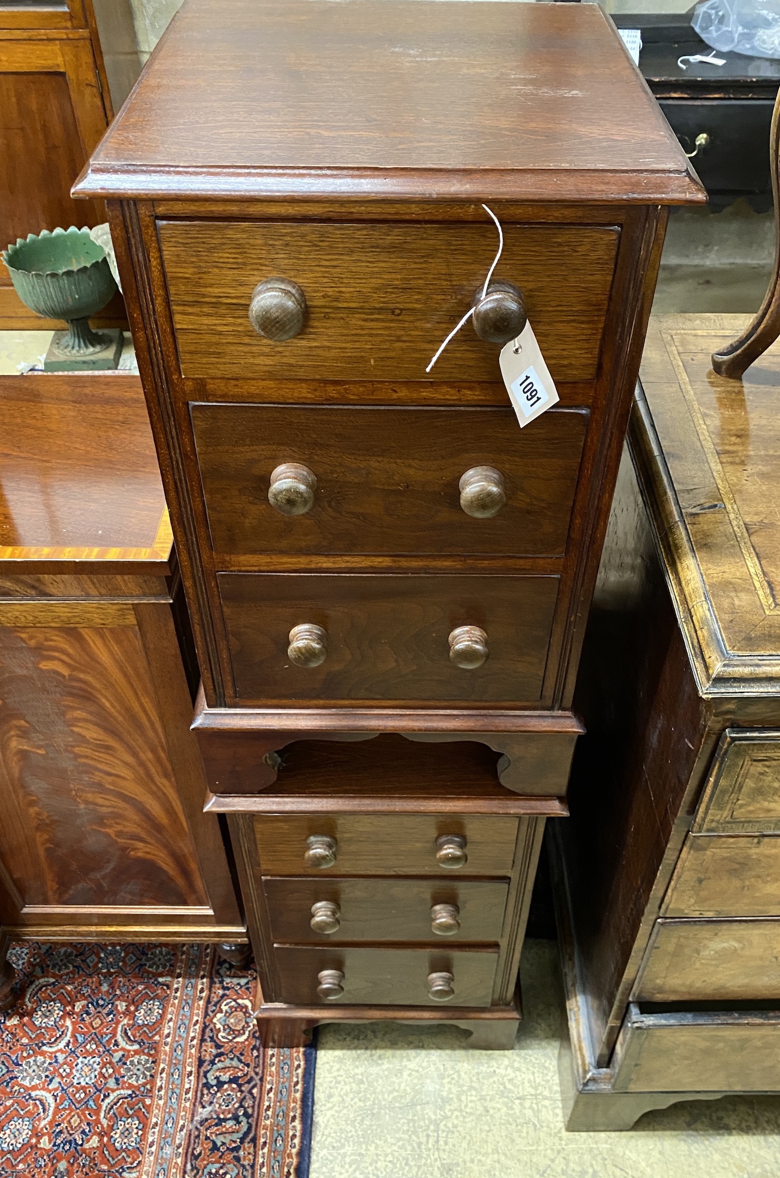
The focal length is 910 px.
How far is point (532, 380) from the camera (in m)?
0.639
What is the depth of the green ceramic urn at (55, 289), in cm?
195.6
